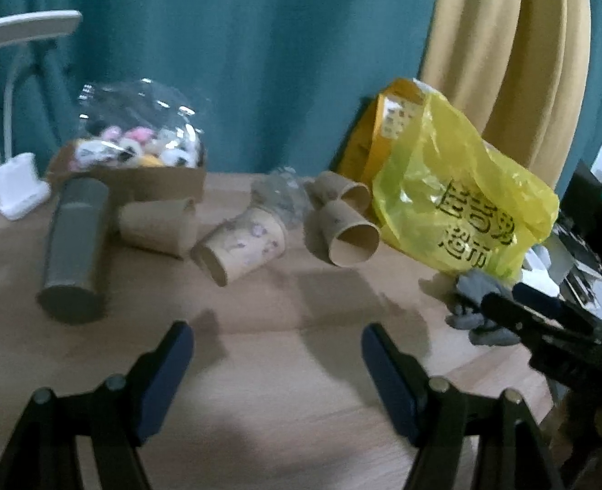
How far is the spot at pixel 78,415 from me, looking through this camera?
The spot at pixel 78,415 sits about 2.1 inches away.
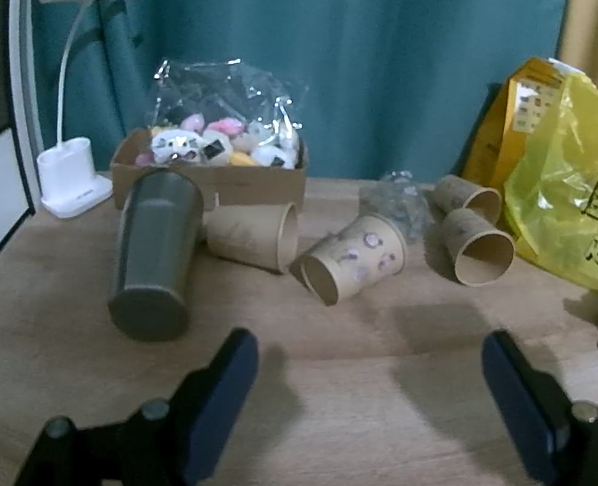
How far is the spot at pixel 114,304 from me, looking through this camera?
The spot at pixel 114,304 sits about 10.4 inches away.
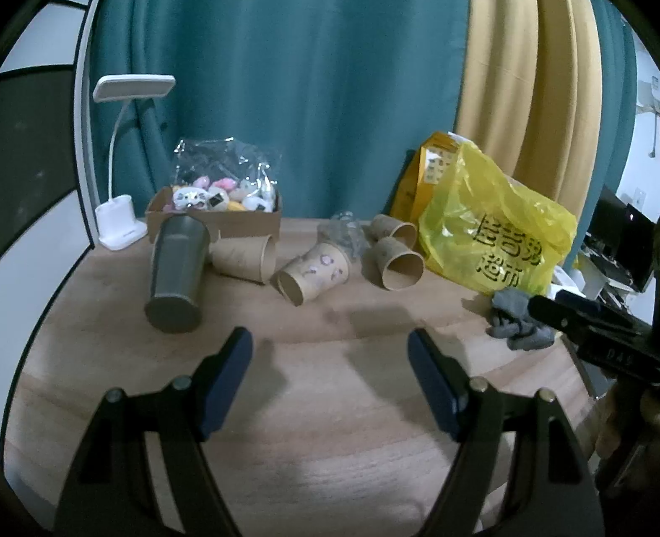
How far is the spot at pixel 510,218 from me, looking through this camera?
The spot at pixel 510,218 sits about 15.1 inches away.
